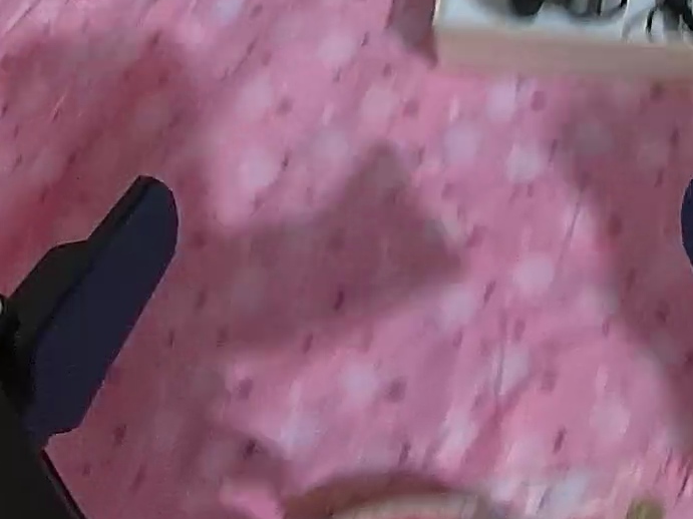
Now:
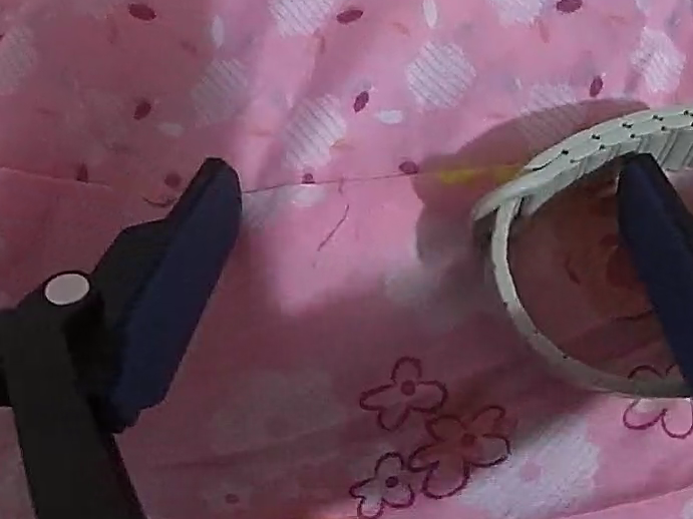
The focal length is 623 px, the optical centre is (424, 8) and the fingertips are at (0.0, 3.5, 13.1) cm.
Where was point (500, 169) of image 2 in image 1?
[327, 507]
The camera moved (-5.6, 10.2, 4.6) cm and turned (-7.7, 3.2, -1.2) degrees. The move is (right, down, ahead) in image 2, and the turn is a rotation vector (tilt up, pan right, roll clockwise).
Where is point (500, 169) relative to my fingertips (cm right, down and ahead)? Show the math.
In image 1: (327, 507)
Lens distortion: too large to triangulate
Depth ≈ 12.3 cm
Right of the camera ≈ 1.6 cm
Down from the camera ≈ 3.3 cm
From the fingertips = (right, down, depth) - fingertips = (1.6, 3.3, 12.3) - (0.0, 3.5, 13.1) = (1.6, -0.2, -0.8) cm
Between the fingers? yes
